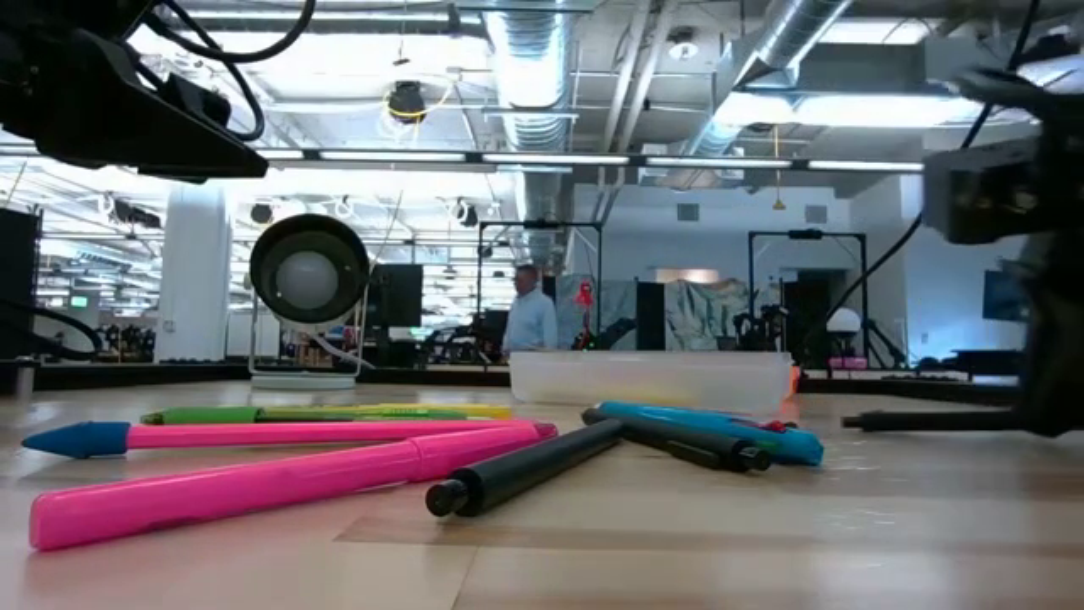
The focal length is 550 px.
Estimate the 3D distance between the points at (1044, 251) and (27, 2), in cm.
48.7
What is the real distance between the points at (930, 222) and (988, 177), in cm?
4.7
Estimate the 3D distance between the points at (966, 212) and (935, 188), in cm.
2.4
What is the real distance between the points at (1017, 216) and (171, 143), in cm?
36.2
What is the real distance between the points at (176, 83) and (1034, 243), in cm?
44.8
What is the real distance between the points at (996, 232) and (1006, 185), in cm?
2.5
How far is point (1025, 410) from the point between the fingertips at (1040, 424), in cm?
0.8
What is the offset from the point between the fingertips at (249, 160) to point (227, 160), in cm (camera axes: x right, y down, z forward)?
-0.3, 0.4, -1.4
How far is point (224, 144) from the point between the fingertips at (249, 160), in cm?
1.7
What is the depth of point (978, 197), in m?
0.211
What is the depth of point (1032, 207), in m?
0.202
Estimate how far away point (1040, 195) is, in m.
0.196
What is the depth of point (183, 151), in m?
0.271
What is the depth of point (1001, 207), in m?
0.207
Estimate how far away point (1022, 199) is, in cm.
19.8
